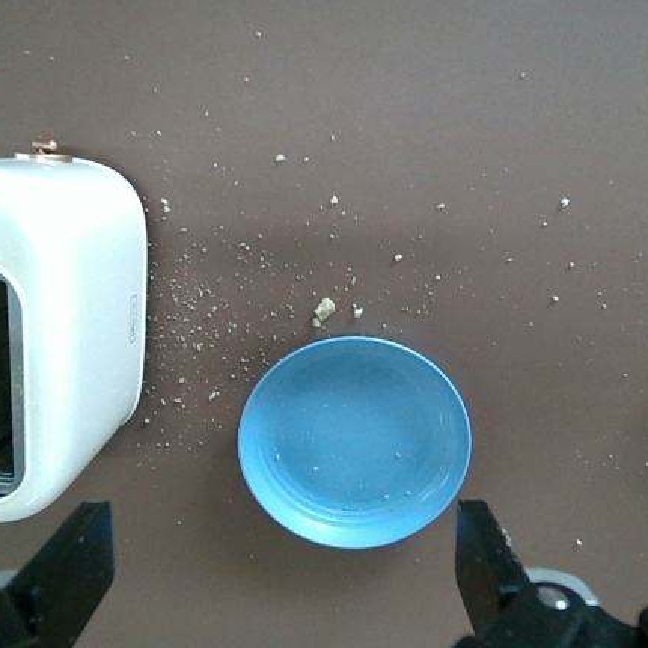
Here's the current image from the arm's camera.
**With 12 o'clock as straight ahead, which is closer to the direction of the toaster for a viewer at the camera looking where it looks: 3 o'clock or 9 o'clock?
1. 9 o'clock
2. 3 o'clock**
1. 9 o'clock

**If the arm jogs its gripper a bit to the left in the camera image, does that move it toward or away from the toaster?
1. toward
2. away from**
1. toward

